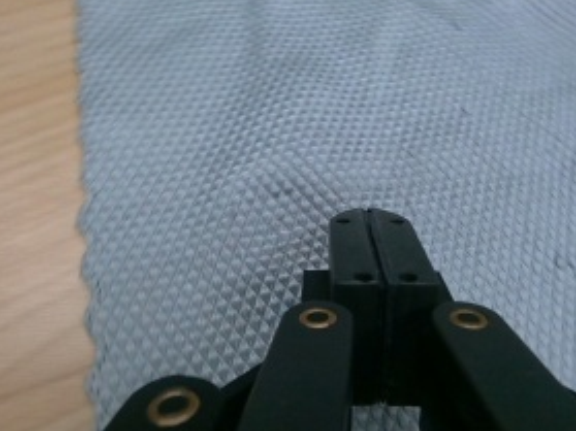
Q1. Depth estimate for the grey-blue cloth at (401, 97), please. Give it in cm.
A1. 17 centimetres

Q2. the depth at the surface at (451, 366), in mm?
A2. 60 millimetres

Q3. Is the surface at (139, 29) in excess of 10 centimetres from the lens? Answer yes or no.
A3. yes

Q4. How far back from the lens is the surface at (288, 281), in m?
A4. 0.12 metres

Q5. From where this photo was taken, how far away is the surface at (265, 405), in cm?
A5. 5 centimetres

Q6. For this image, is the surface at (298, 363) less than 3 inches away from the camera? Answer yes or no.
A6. yes

